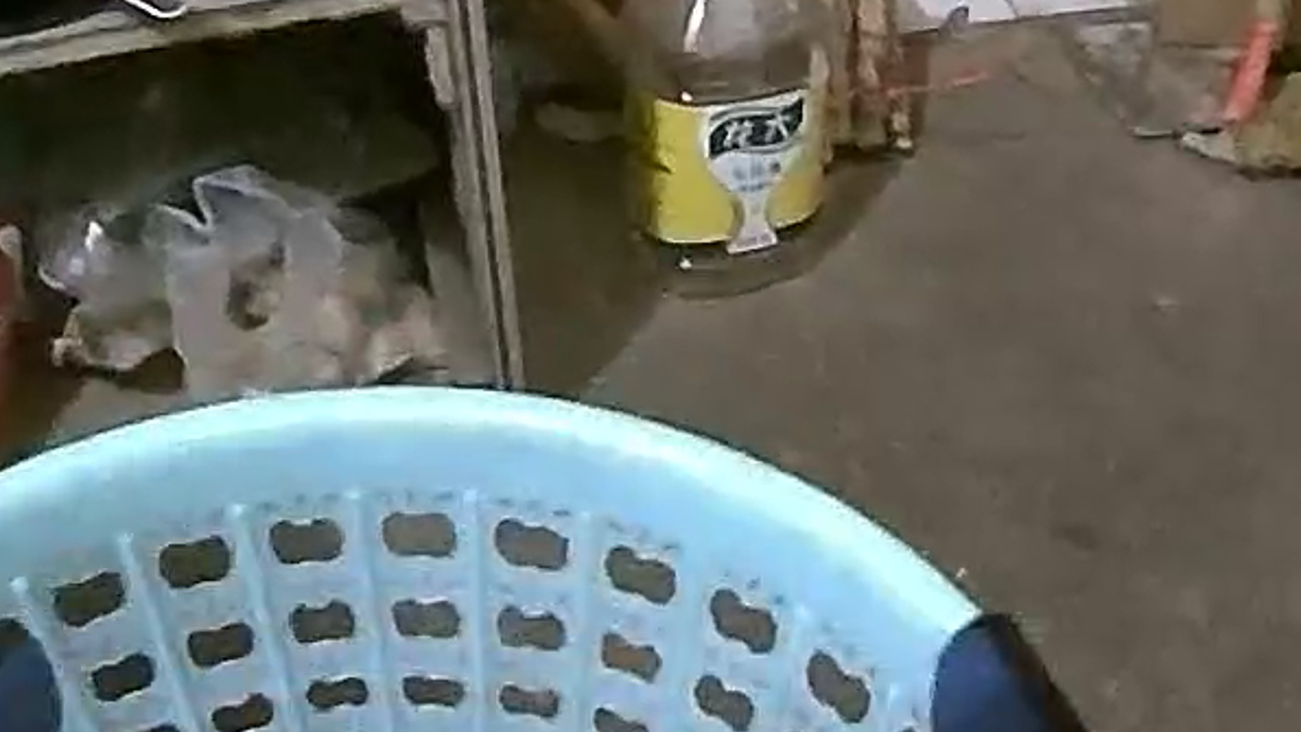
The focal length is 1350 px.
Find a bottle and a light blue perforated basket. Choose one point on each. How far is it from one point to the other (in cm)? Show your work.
Bottle: at (720, 27), depth ≈ 98.8 cm
Light blue perforated basket: at (429, 678), depth ≈ 28.9 cm
Difference across the image ≈ 32.7 cm
Depth difference = 98.8 − 28.9 = 69.9 cm
Straight-line distance = √(difference across the image² + depth difference²) = √(32.7² + 69.9²) = 77.2 cm
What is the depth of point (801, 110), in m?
1.010
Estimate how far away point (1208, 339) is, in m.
0.992
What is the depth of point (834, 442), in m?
0.945
